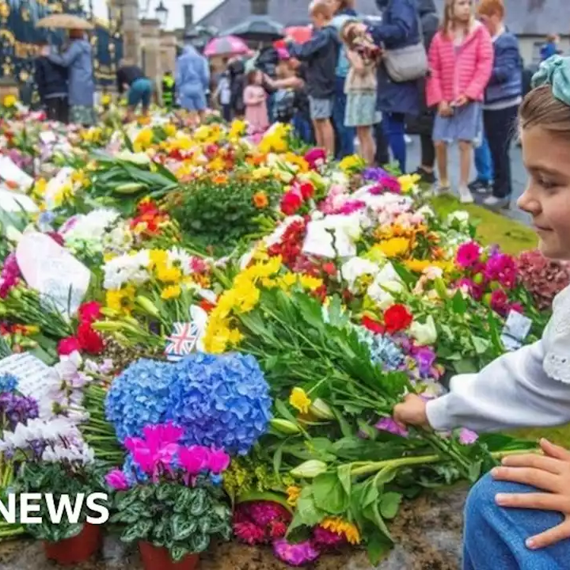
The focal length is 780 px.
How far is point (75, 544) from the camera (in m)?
1.65
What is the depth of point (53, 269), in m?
2.70
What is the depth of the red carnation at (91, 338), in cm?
218.2
